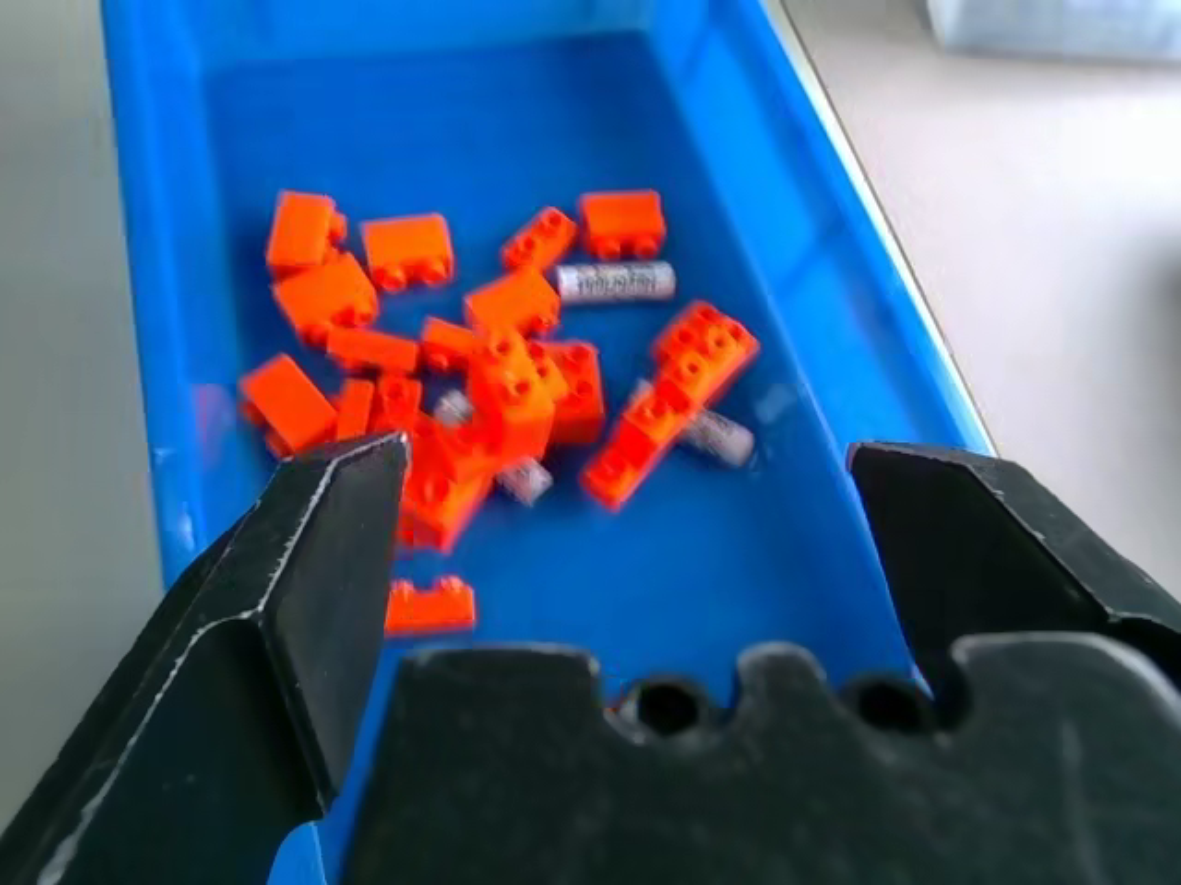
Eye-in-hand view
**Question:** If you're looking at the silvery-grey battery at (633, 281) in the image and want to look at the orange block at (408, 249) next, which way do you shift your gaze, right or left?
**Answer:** left

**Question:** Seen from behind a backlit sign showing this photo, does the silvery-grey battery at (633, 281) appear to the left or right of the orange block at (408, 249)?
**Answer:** left

